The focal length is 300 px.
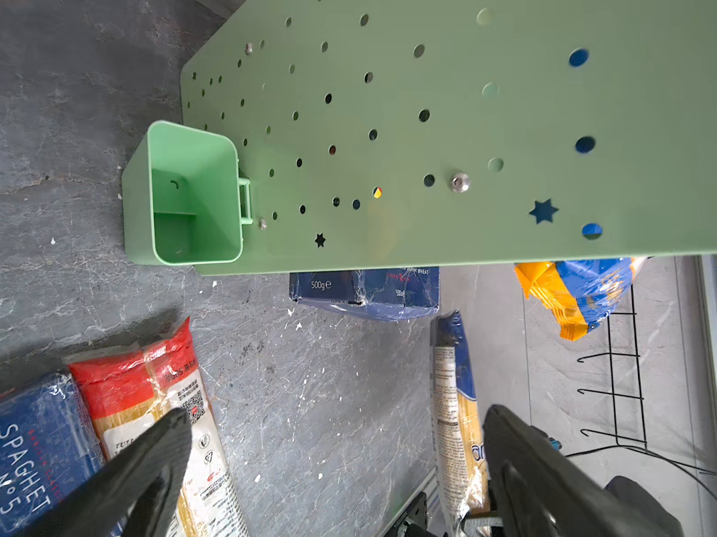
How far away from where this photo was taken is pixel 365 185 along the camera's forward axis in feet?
0.56

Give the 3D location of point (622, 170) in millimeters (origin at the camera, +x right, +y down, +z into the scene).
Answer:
(92, -32, 110)

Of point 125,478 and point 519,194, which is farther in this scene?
point 519,194

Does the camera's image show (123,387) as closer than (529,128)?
No

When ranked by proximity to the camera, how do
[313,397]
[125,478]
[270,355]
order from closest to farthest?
1. [125,478]
2. [270,355]
3. [313,397]

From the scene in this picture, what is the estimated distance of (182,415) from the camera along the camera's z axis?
85 mm

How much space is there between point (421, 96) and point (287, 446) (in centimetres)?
39.8

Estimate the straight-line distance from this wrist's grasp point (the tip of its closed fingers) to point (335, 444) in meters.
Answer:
0.42

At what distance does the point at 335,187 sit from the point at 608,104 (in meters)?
0.13

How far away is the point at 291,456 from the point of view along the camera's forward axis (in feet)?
1.29

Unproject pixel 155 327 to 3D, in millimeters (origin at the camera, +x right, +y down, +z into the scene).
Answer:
(-190, 51, 271)

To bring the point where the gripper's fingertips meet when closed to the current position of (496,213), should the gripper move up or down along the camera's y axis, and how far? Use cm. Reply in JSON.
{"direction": "up", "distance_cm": 6.9}

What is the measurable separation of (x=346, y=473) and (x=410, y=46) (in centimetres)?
52.2

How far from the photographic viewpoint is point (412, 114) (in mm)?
152

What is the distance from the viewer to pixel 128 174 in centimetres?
22.4

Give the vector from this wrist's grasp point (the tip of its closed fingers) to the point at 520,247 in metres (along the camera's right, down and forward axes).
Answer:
(0.074, -0.055, 0.034)

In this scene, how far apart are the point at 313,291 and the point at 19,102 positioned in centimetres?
25.2

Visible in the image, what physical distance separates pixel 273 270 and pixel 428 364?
592 millimetres

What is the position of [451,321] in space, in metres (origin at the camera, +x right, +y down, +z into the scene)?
(0.128, 0.068, 0.433)

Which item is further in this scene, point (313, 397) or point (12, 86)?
point (313, 397)

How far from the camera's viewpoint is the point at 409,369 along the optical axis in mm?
660

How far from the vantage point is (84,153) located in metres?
0.23

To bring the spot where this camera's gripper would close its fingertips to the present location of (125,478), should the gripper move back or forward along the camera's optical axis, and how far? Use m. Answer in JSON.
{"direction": "back", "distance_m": 0.034}

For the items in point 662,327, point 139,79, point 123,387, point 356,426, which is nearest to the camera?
point 123,387

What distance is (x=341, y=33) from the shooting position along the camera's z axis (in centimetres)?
17.2

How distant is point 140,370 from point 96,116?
203mm

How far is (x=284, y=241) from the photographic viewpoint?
0.707ft
